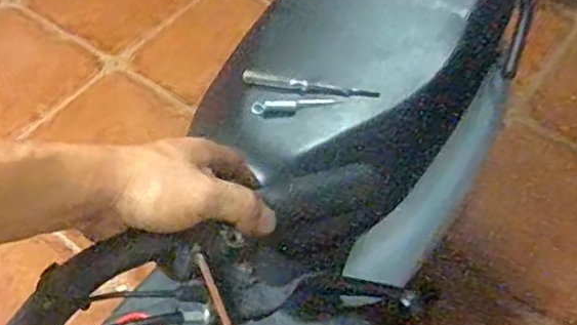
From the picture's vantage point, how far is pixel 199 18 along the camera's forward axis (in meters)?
1.902

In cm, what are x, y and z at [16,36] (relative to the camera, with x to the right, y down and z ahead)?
(-78.7, -36.6, 179.1)

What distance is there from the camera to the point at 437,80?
2.658ft

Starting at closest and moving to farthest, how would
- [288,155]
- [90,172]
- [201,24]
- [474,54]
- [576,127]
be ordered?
1. [90,172]
2. [288,155]
3. [474,54]
4. [576,127]
5. [201,24]

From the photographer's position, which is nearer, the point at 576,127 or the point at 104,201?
the point at 104,201

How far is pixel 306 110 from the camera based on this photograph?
784 mm

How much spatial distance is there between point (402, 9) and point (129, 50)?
112.7 cm

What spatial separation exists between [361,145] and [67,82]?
3.907 feet

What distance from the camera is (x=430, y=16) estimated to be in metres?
0.842

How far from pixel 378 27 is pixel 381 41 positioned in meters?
0.022

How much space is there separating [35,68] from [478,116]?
1.302 m

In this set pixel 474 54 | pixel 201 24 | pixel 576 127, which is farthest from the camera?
pixel 201 24

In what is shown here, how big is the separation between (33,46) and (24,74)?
0.096 m

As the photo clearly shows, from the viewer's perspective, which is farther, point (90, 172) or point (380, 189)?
point (380, 189)

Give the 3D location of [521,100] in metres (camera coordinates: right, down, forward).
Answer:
(0.580, -0.156, 1.698)

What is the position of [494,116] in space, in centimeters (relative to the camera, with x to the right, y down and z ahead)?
(27.8, -6.3, 91.5)

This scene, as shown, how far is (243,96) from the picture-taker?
0.795 meters

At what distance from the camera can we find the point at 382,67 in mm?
822

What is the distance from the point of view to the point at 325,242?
0.799m

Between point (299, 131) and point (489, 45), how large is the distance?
28.9 centimetres

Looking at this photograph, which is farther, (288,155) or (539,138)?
(539,138)

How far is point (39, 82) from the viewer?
1730 millimetres

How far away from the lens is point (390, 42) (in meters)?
0.835
